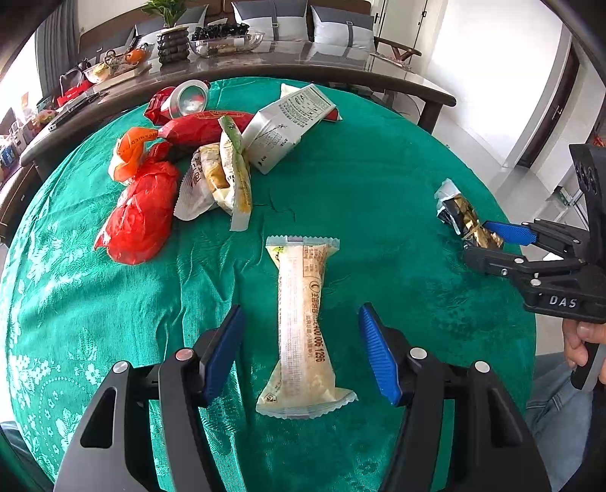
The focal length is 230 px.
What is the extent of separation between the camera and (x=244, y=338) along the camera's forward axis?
11.5 centimetres

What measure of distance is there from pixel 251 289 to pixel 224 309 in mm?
20

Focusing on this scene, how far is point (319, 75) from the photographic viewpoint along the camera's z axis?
40.1cm

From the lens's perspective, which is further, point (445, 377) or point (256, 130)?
point (256, 130)

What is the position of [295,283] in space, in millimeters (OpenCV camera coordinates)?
(-4, 14, 111)

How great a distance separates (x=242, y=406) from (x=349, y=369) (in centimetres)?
5.9

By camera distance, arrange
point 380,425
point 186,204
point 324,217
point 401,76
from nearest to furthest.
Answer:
point 380,425 < point 186,204 < point 324,217 < point 401,76

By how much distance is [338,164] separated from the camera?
212 mm

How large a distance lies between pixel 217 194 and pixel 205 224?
2.6 centimetres

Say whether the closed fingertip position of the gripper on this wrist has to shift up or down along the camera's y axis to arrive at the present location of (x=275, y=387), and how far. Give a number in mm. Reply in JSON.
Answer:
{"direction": "down", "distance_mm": 22}

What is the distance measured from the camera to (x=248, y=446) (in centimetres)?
8.1

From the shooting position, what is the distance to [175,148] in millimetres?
178

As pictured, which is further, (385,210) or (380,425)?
(385,210)

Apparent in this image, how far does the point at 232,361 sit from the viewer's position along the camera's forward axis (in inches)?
3.57

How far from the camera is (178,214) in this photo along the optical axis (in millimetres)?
137

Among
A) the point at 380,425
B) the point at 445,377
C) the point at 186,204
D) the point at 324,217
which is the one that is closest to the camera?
the point at 445,377

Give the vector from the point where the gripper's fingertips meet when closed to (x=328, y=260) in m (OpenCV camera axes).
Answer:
(0.017, -0.030, 0.019)

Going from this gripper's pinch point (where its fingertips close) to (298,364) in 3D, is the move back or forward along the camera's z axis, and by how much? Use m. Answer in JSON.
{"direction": "back", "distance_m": 0.042}

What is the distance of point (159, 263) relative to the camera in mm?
130

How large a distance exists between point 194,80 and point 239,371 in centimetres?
31.8

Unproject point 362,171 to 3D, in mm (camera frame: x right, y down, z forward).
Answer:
(57, -80, 211)

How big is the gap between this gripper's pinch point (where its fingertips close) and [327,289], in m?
0.021

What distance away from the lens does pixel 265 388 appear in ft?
0.295

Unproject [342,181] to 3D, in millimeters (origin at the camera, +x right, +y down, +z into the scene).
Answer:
(35, -64, 198)

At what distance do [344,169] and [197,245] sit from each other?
148 millimetres

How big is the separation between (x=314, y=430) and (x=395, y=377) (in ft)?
0.193
